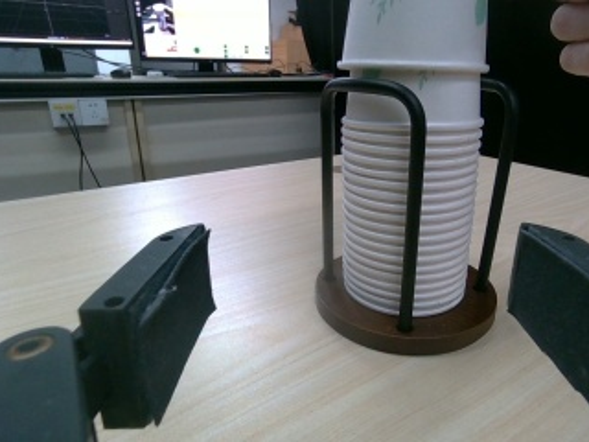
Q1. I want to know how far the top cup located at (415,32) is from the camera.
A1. roughly 17 centimeters

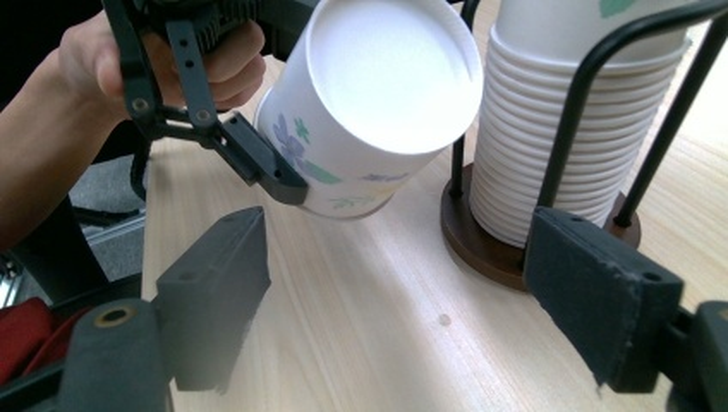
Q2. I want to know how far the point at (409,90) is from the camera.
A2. roughly 11 centimeters

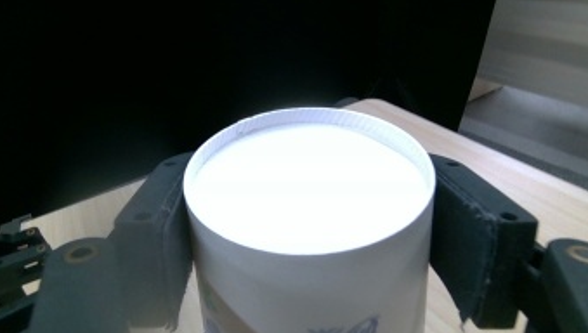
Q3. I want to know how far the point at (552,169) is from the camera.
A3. roughly 149 centimeters

